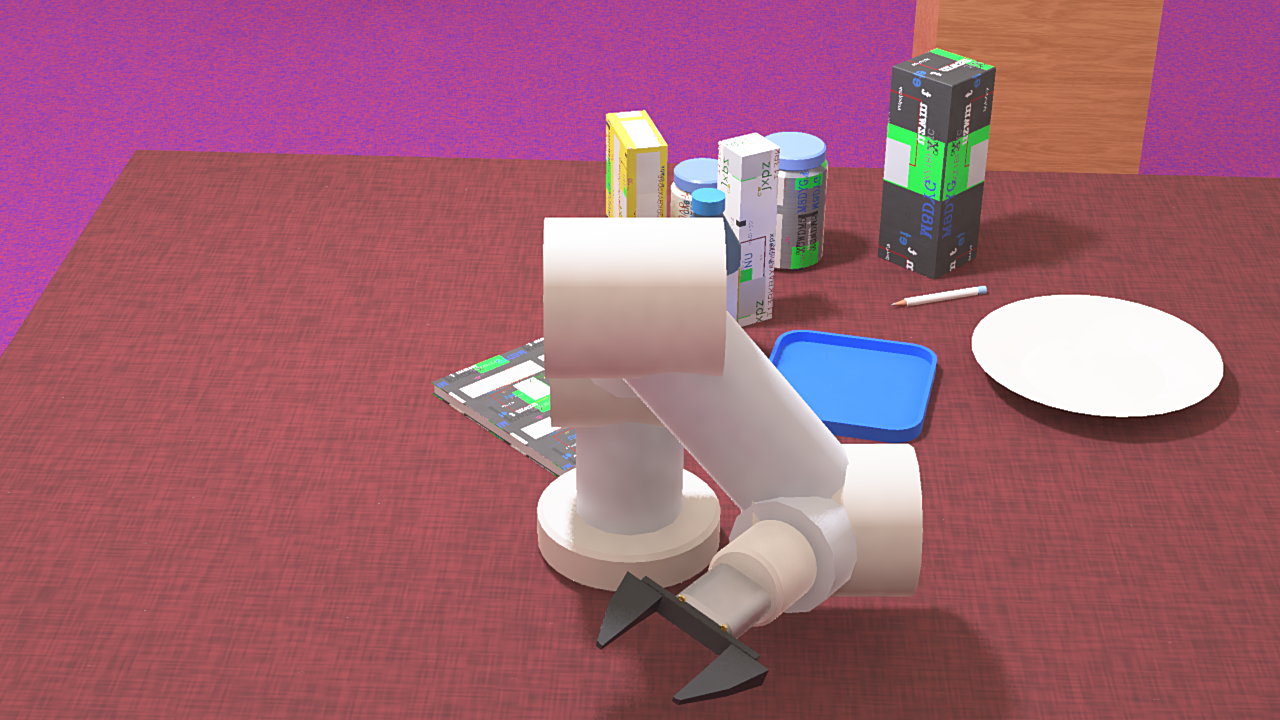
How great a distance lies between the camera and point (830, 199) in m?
2.104

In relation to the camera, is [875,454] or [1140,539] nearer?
[875,454]

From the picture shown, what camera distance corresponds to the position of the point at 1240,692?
4.564ft

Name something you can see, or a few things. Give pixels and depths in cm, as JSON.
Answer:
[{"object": "pen", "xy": [942, 296], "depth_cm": 189.9}, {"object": "box", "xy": [935, 162], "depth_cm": 188.7}]

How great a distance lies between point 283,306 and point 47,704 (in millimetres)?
596

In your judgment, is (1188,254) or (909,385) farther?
(1188,254)

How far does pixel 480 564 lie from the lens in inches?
59.73

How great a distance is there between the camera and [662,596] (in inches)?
49.95

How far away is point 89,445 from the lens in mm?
1662

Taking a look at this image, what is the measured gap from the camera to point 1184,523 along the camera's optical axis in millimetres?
1575

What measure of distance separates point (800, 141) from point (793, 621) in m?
0.624

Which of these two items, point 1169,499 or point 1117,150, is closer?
point 1169,499

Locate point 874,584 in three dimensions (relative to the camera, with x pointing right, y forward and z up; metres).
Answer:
(0.165, 1.376, -0.158)

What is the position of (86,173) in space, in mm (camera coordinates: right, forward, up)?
(-1068, 3775, 360)

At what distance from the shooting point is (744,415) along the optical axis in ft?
4.324

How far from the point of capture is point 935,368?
69.68 inches

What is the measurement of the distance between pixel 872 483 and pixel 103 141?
9.439 ft

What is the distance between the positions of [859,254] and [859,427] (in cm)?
35.6
